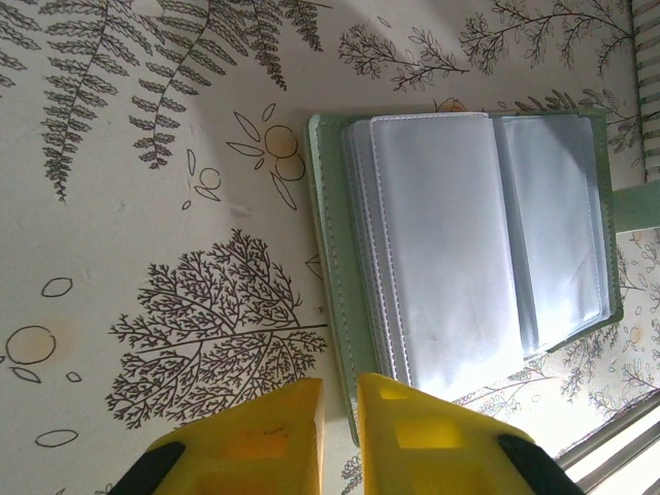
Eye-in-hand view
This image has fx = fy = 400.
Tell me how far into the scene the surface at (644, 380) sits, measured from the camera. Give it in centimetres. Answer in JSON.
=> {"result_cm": 21.8}
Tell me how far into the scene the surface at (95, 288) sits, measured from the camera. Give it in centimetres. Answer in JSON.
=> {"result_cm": 9.7}
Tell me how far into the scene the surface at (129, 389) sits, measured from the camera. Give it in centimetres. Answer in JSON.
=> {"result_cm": 10.0}
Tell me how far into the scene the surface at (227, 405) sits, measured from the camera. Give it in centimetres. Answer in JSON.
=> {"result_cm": 11.1}
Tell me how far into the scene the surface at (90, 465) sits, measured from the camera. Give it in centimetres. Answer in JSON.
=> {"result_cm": 9.5}
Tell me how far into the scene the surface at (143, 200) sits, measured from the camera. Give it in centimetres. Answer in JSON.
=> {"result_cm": 10.3}
